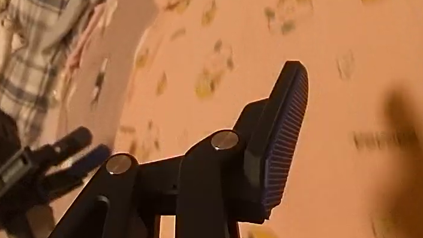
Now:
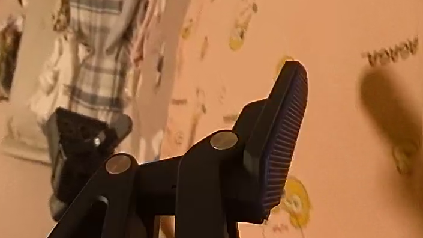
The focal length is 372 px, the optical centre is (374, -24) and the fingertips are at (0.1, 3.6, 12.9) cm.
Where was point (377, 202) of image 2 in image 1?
out of view
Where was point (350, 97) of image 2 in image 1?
[333, 172]
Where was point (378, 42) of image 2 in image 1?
[366, 129]
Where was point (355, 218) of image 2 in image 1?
out of view
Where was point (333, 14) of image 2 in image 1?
[321, 95]
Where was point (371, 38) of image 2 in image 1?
[359, 127]
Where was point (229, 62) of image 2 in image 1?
[193, 108]
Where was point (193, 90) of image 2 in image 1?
[145, 122]
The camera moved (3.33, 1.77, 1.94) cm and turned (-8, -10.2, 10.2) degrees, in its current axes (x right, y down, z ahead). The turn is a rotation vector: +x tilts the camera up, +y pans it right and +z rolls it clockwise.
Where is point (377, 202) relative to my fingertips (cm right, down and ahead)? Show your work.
Same point in image 1: out of view, so can't triangulate
Depth ≈ 11.2 cm
Right of the camera ≈ 0.1 cm
Down from the camera ≈ 7.8 cm
From the fingertips = (right, down, depth) - fingertips = (0.1, 7.8, 11.2) - (0.1, 3.6, 12.9) = (0.0, 4.2, -1.7) cm
Between the fingers? no
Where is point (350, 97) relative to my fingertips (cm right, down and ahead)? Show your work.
Same point in image 1: (333, 172)
Lens distortion: large, but it mostly cancels out here
With the camera's turn undone = (333, 172) rotated by (8, 10.2, -10.2) degrees = (429, 109)
Shift in x = 429 - 350 = 79 px
Pixels from centre = 429 - 374 = 55 px
Depth = (focal length · move right - pixels from centre · move ahead) / shift = (372 · 3.33 - 55 · 1.94) / 79 = (1238.76 - 106.7) / 79 = 1132.06 / 79 = 14.3 cm
Right of the camera ≈ -1.0 cm
Down from the camera ≈ 4.8 cm
From the fingertips = (right, down, depth) - fingertips = (-1.0, 4.8, 14.3) - (0.1, 3.6, 12.9) = (-1.1, 1.2, 1.4) cm
Between the fingers? maybe
